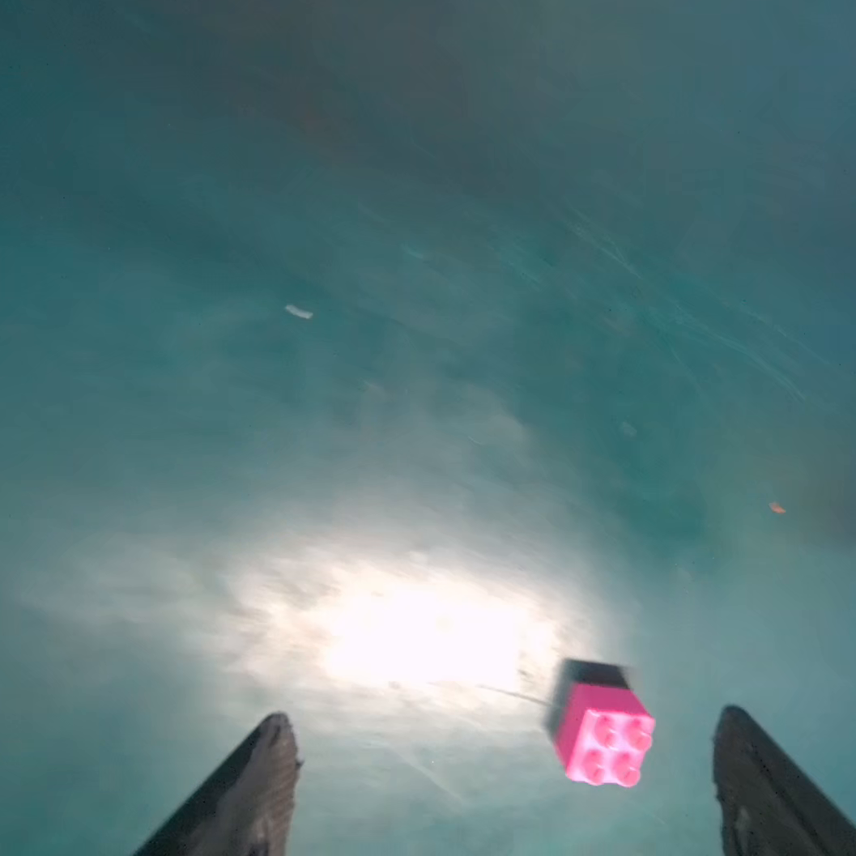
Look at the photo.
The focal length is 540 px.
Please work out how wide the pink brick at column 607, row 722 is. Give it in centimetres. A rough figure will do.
4 centimetres.

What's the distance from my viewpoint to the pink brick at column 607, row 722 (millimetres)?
232 millimetres.

